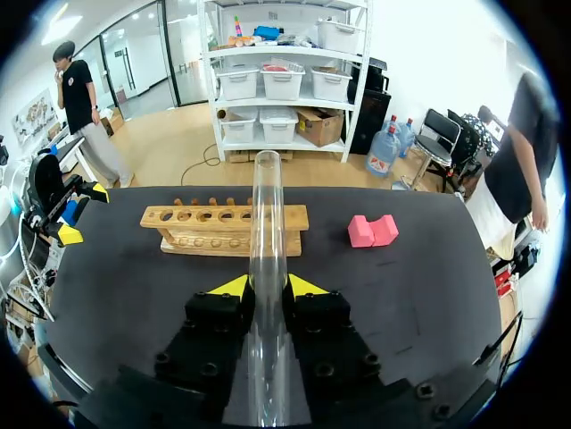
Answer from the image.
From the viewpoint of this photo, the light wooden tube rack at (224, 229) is 23.1 centimeters away.
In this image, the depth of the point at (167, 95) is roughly 307.3 centimeters.
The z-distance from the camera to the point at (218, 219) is 23.5 centimeters.
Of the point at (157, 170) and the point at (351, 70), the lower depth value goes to the point at (351, 70).
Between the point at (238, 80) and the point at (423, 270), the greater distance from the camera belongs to the point at (238, 80).
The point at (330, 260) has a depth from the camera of 28.9 centimeters.
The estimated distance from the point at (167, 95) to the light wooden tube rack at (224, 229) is 438.2 centimeters.
